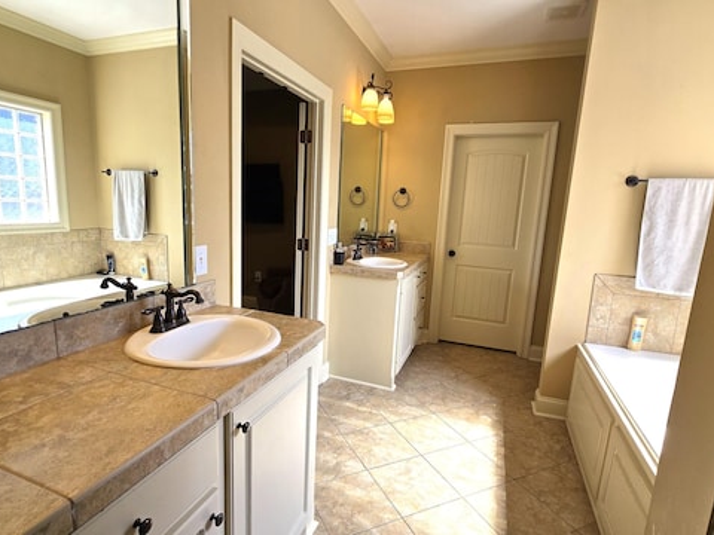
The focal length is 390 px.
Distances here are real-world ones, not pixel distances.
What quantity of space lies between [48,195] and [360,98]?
97.6 inches

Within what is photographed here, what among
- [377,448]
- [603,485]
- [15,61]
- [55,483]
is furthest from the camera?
[377,448]

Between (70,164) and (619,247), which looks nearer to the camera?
(70,164)

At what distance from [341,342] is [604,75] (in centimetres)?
236

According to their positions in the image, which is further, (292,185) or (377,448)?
(292,185)

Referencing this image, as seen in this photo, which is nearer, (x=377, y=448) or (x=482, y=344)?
(x=377, y=448)

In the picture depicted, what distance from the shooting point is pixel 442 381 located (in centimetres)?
313

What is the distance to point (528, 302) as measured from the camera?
3642mm

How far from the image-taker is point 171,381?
98cm

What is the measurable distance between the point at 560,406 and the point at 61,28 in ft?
10.3

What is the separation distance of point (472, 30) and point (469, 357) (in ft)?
8.91

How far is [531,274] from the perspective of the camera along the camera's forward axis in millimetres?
3601

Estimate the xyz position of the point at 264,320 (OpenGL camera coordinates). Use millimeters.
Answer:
(-352, -200, -1476)

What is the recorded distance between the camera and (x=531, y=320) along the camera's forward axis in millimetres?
3637

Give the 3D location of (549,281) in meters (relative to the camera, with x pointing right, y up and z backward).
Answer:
(1.71, -0.13, -3.54)

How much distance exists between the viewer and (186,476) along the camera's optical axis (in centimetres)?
86

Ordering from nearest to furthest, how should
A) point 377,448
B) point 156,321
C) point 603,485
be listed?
1. point 156,321
2. point 603,485
3. point 377,448

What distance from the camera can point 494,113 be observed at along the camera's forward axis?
11.5 feet

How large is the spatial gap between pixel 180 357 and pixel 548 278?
321cm

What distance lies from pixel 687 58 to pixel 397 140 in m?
2.13

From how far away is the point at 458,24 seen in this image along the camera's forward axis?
115 inches

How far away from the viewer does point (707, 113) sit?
2.16 metres

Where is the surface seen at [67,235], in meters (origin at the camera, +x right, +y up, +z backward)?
(-0.88, 0.10, -1.18)
